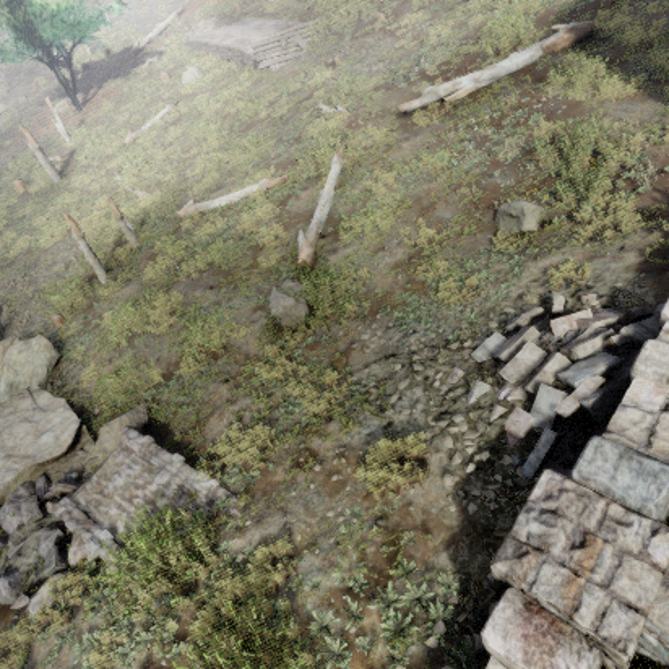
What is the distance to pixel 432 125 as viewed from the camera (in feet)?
48.7

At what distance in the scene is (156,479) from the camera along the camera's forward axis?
9.28m

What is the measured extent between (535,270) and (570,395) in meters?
3.79

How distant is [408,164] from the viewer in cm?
1408

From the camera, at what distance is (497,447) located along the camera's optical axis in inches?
290

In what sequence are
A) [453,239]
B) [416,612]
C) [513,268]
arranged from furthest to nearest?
[453,239] → [513,268] → [416,612]

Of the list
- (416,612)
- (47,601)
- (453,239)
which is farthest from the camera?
(453,239)

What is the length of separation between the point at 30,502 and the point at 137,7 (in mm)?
54222

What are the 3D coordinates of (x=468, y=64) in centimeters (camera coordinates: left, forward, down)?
(-404, 1578, -824)

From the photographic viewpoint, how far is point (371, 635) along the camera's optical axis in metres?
6.40

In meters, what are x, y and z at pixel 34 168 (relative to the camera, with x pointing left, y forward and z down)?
(16.36, 27.38, -9.11)

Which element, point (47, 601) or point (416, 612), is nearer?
point (416, 612)

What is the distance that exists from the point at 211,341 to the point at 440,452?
6.10 metres

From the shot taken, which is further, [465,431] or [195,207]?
[195,207]

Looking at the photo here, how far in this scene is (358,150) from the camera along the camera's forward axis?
1543 centimetres

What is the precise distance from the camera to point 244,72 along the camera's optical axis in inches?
1092

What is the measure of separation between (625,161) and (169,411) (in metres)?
11.2

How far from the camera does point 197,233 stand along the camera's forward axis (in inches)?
616

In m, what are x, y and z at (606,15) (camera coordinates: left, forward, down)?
(-7.50, 14.50, -8.85)

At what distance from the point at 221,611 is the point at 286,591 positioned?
95 centimetres

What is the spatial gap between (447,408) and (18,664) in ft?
25.2

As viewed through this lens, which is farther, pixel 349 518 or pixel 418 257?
pixel 418 257

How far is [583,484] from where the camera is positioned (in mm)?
5750
